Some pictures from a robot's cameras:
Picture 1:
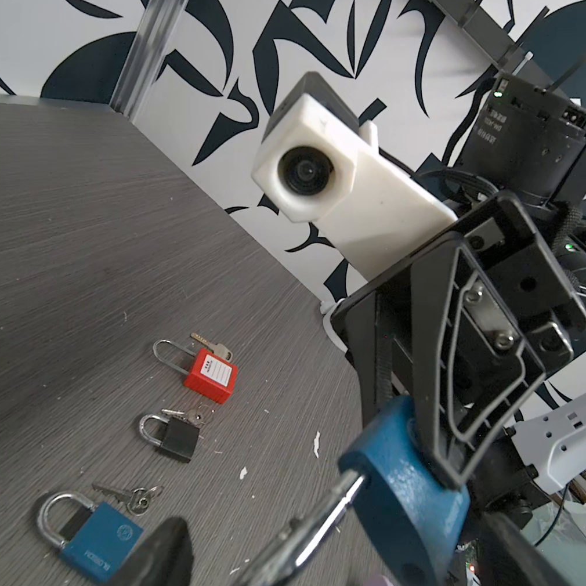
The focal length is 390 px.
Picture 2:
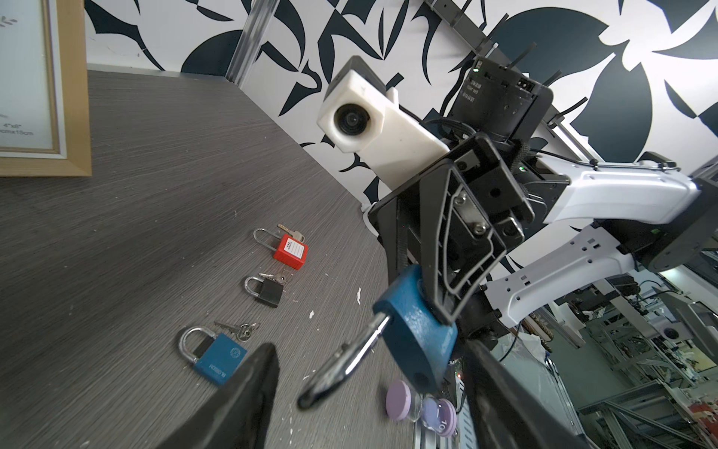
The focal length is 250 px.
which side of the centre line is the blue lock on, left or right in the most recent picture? left
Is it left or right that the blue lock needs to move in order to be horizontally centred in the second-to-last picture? right
